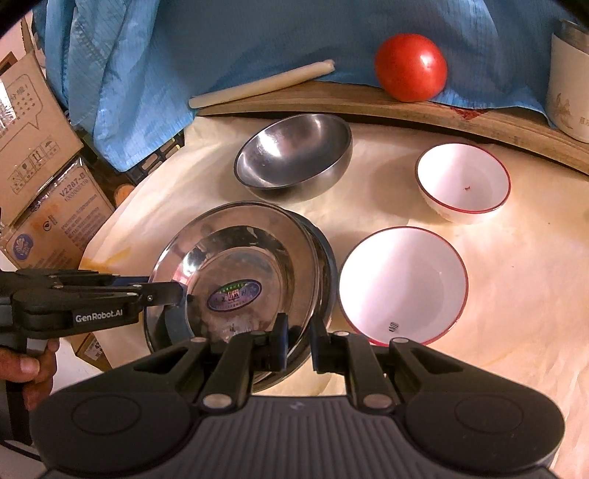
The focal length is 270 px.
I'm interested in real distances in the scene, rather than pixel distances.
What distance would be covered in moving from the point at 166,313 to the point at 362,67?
1.090 feet

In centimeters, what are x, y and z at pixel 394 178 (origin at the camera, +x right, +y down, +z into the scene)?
(9.6, -7.8, 26.1)

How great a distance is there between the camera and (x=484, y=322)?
16.0 cm

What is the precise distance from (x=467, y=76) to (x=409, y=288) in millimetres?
232

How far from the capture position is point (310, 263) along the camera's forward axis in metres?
0.172

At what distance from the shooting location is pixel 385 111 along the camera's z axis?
0.773 feet

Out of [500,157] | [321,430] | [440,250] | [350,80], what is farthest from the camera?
[350,80]

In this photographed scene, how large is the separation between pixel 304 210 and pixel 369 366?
0.721 feet

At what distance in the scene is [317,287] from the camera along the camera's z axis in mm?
161

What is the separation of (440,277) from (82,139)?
491 mm

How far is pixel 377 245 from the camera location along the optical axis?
198mm

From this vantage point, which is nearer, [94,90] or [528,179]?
[528,179]

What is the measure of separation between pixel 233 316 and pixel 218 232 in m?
0.069

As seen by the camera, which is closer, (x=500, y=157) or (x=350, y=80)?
(x=500, y=157)

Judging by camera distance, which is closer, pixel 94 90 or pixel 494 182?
pixel 494 182

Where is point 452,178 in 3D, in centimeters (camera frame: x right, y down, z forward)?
(15.1, -7.5, 23.5)

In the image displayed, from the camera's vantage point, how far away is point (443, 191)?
233mm

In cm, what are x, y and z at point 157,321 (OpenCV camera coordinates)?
(-10.4, 4.9, 17.6)

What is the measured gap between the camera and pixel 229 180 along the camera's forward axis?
34.5 centimetres

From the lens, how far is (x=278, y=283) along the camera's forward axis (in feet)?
0.623

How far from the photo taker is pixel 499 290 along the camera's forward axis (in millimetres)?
168

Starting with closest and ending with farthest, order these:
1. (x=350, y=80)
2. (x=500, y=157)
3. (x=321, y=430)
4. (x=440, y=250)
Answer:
1. (x=321, y=430)
2. (x=440, y=250)
3. (x=500, y=157)
4. (x=350, y=80)

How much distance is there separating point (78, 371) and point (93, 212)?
0.369 metres
